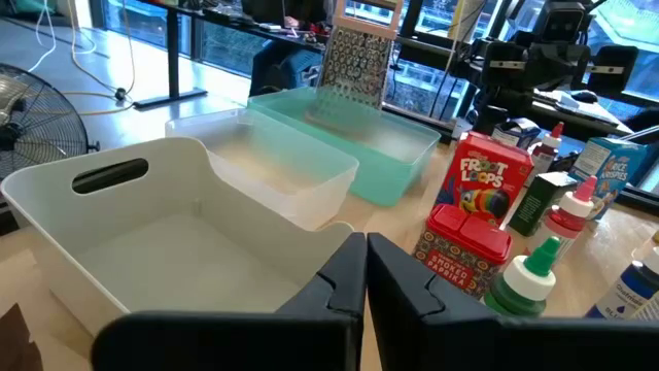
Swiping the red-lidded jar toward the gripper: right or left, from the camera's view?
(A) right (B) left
B
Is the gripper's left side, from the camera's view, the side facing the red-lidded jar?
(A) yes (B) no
B
